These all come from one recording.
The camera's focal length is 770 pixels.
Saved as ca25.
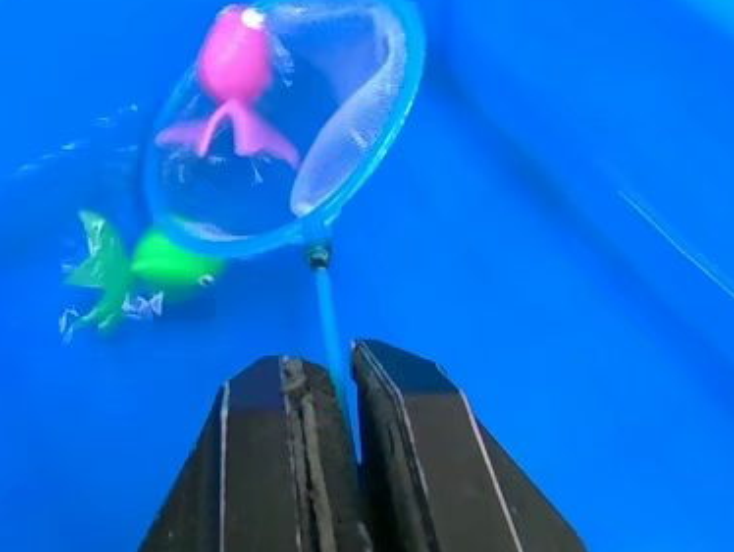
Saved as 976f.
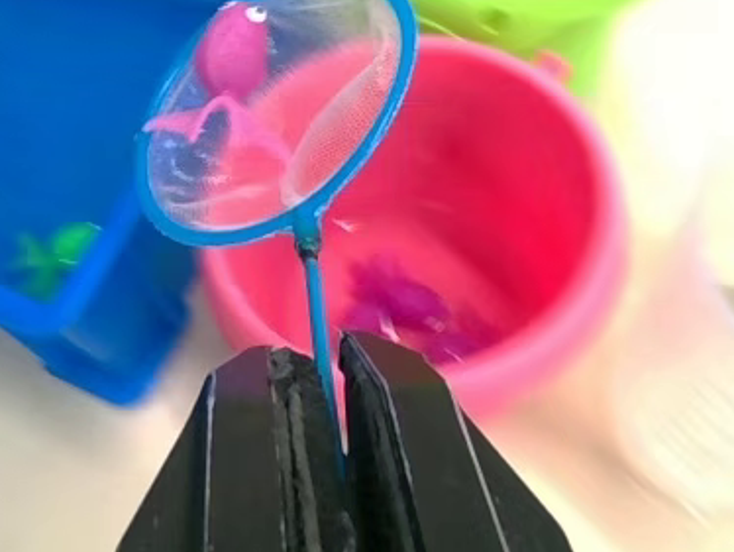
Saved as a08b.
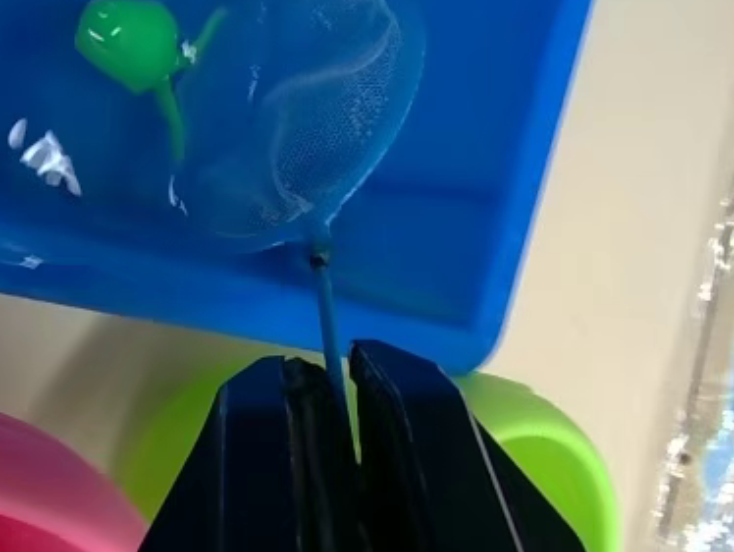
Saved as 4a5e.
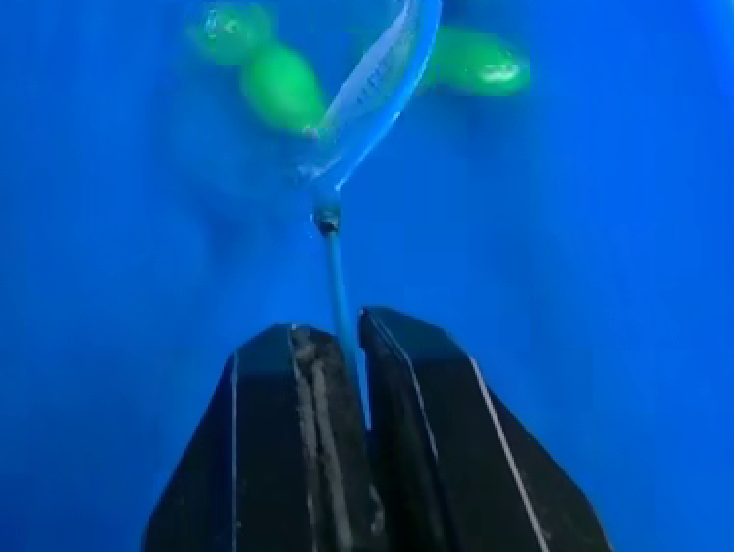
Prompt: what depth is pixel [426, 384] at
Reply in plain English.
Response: Looking through the camera, pixel [426, 384] is about 0.071 meters away.

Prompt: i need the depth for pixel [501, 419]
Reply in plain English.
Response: Along the camera's viewing axis, pixel [501, 419] is 0.069 meters out.

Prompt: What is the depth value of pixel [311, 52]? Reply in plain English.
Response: From the lens, pixel [311, 52] is about 0.155 meters away.

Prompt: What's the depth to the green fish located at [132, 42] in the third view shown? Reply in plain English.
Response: Looking through the camera, the green fish located at [132, 42] in the third view shown is about 0.159 meters away.

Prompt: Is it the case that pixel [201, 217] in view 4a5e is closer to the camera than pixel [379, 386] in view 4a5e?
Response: No.

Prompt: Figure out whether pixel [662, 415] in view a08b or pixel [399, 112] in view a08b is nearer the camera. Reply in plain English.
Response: Comparing how far pixel [399, 112] in view a08b and pixel [662, 415] in view a08b are from the camera, the nearer is pixel [399, 112] in view a08b.

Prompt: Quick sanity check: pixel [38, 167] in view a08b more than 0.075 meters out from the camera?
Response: Yes.

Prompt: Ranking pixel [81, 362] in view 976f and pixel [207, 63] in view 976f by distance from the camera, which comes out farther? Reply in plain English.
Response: Between pixel [81, 362] in view 976f and pixel [207, 63] in view 976f, the greater distance from the camera belongs to pixel [81, 362] in view 976f.

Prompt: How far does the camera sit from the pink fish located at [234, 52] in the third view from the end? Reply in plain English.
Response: In camera coordinates, the pink fish located at [234, 52] in the third view from the end has a depth of 0.181 meters.

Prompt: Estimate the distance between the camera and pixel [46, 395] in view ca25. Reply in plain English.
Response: By my estimate, pixel [46, 395] in view ca25 is 0.173 meters from the camera.

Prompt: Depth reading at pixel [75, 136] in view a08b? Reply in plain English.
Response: Pixel [75, 136] in view a08b lies at roughly 0.165 meters from the camera.

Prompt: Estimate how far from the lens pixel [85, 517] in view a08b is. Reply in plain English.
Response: The camera is separated from pixel [85, 517] in view a08b by 0.101 meters.

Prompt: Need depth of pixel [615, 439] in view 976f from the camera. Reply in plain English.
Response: By my estimate, pixel [615, 439] in view 976f is 0.262 meters from the camera.

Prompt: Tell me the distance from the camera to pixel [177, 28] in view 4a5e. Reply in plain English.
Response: The depth of pixel [177, 28] in view 4a5e is 0.161 meters.

